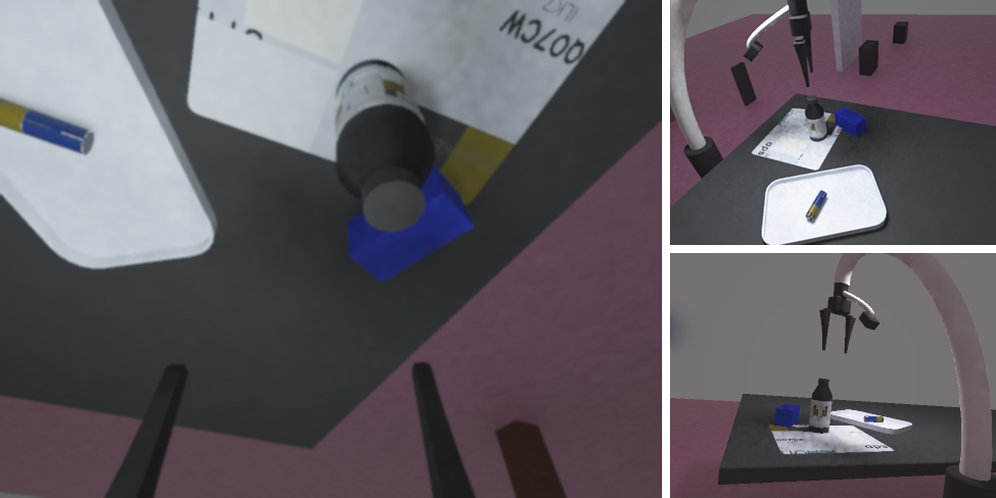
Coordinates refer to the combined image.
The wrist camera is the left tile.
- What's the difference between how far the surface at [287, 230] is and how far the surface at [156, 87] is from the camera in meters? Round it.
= 0.09
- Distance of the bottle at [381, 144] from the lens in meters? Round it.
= 0.19
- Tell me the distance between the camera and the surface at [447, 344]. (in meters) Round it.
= 1.67
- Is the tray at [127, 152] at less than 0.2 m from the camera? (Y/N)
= N.
